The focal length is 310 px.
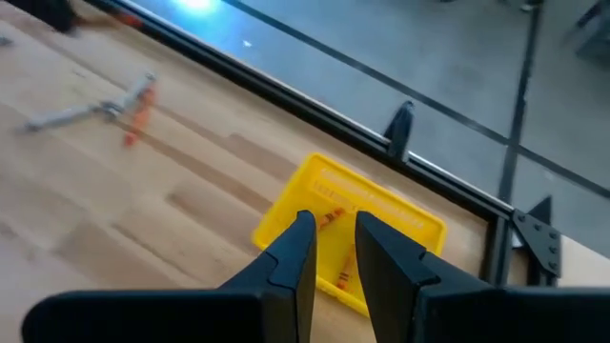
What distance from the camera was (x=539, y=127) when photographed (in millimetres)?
1926

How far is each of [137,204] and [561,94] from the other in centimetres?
275.9

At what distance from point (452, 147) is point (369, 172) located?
1.476 m

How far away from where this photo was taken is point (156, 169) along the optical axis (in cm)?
33.2

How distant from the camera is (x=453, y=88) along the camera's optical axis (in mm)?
1956

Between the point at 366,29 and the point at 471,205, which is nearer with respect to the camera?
the point at 471,205

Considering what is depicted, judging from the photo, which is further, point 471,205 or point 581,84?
point 581,84

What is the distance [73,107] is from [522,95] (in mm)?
2457

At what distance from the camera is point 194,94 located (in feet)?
1.301

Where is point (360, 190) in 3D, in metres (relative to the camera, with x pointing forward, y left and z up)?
(0.318, -0.051, -0.019)

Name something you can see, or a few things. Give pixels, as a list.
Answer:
- yellow tray (400, 224)

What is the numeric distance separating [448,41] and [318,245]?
238.8 centimetres

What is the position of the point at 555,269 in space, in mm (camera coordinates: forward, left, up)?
(337, -269, -108)

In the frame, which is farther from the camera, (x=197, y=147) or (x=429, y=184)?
(x=429, y=184)

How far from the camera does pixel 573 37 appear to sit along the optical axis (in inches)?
105.24

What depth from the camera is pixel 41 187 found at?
0.298 m

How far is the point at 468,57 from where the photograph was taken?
2.184 m

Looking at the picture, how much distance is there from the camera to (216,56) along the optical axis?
42.3cm
